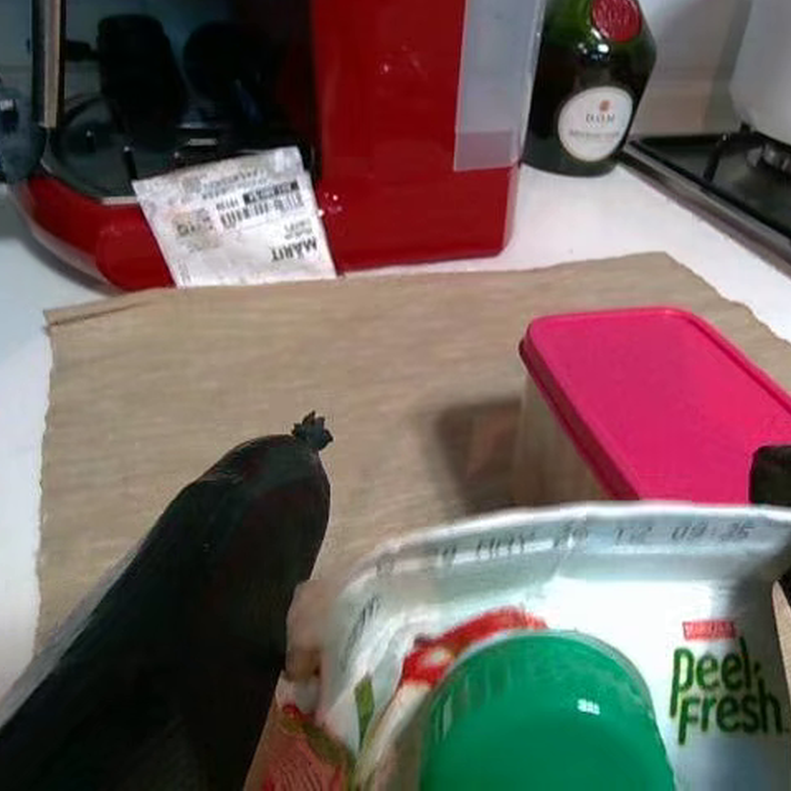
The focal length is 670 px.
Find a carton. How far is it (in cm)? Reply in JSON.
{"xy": [565, 659], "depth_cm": 6.8}
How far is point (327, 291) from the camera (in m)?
0.31
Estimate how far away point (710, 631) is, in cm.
8.1
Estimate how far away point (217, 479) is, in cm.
7.6
